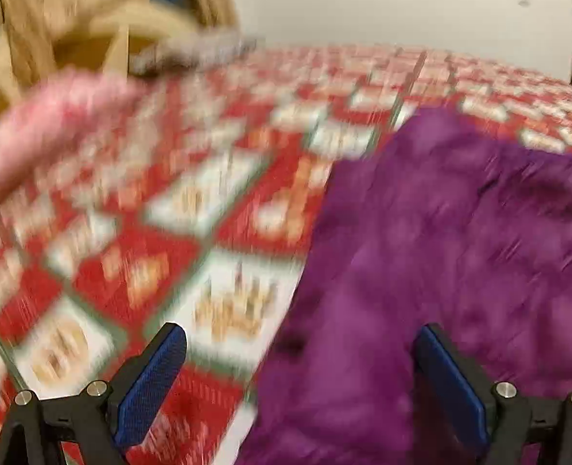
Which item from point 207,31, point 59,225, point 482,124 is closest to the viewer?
point 59,225

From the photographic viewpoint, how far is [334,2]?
1590mm

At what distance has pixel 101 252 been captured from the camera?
0.740 feet

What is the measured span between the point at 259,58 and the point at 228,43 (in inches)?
13.55

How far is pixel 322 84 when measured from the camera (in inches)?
21.51

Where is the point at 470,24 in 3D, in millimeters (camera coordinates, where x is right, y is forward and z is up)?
(1190, 1325, 1391)

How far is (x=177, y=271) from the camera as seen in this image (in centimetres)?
20.3

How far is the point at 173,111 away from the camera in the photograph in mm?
555

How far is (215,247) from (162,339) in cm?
13.1

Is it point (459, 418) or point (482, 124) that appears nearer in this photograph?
point (459, 418)

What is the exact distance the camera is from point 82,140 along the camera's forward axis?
0.581 m

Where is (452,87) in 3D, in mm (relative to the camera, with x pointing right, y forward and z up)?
(332, 488, 298)

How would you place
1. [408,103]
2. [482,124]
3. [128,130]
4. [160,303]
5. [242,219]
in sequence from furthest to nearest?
[128,130], [408,103], [482,124], [242,219], [160,303]

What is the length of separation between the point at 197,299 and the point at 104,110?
0.751m

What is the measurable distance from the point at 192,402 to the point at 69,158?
0.594 metres

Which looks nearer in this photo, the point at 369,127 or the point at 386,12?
the point at 369,127

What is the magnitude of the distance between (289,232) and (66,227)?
0.255 metres

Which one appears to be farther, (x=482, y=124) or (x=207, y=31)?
(x=207, y=31)

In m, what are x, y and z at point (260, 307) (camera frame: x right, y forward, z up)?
(-0.015, 0.173, -0.044)

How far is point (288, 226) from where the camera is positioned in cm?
23.0

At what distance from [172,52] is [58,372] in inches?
49.70

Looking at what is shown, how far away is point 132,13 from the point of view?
0.988 metres

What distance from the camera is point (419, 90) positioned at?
0.464 metres
